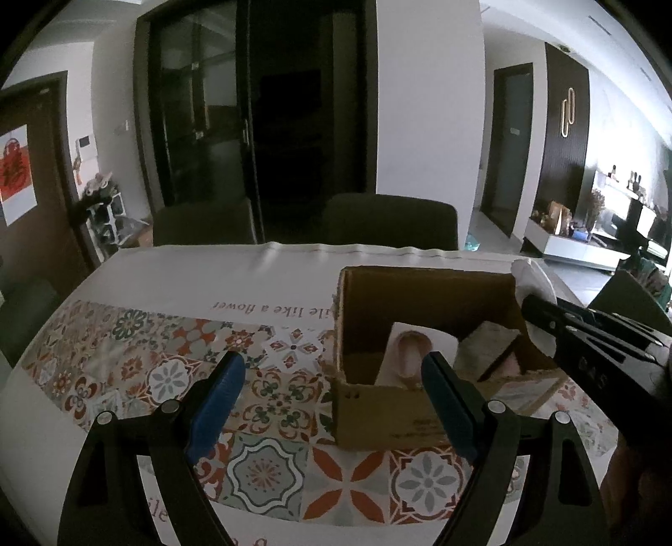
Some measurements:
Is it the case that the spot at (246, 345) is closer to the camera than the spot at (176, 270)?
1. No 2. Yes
2
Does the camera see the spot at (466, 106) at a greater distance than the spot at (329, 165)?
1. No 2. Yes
1
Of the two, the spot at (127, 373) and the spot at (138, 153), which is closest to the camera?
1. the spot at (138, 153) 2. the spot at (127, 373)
2
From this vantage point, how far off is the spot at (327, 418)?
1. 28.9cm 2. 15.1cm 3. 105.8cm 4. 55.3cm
1
